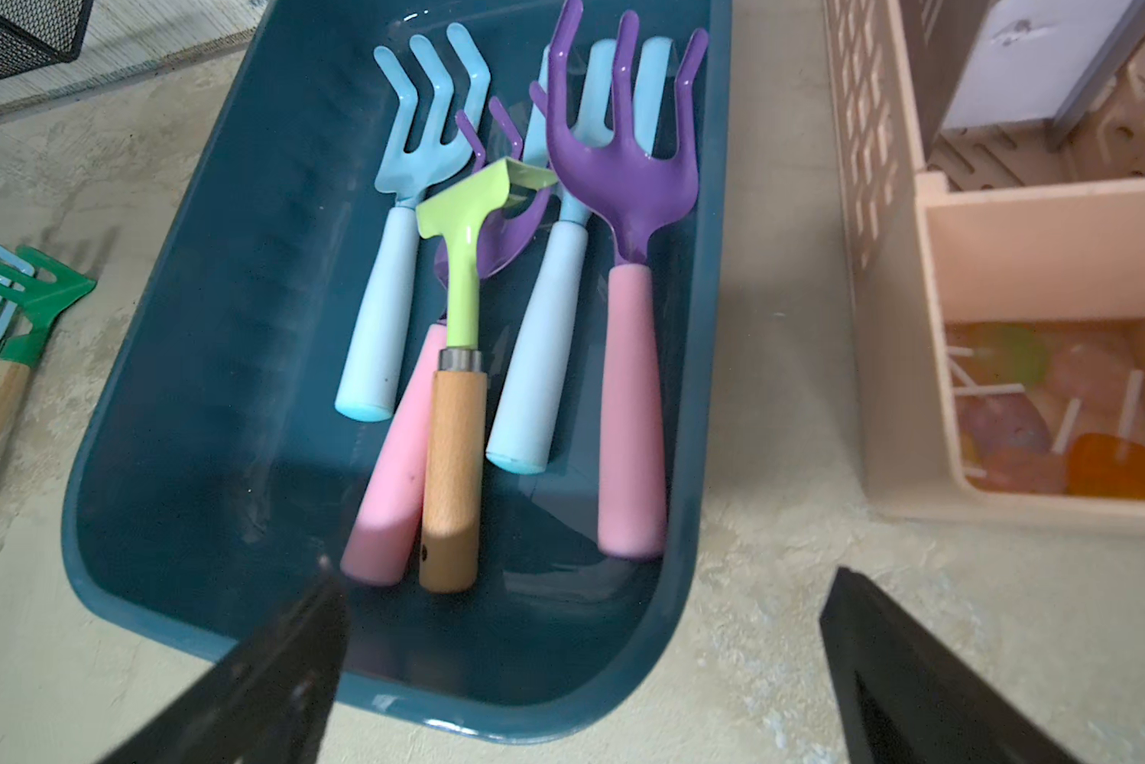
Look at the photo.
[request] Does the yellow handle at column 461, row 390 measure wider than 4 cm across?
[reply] Nope.
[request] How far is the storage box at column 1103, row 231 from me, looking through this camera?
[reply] About 12.4 cm.
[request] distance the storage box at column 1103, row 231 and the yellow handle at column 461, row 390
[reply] 20.3 cm or so.
